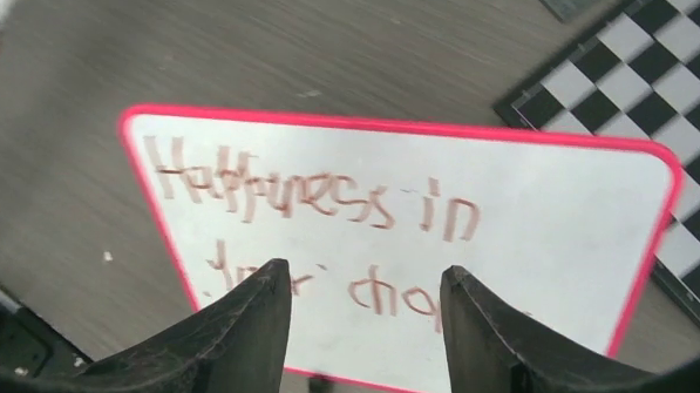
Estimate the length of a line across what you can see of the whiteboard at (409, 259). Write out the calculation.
Real span ≈ 34.8 cm
Edge pixels: (167, 242), (646, 276)
Span in the image = √((646 − 167)² + (276 − 242)²) = 480 px
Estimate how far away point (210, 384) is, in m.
0.075
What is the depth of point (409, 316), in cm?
39.0
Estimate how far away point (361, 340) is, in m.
0.428
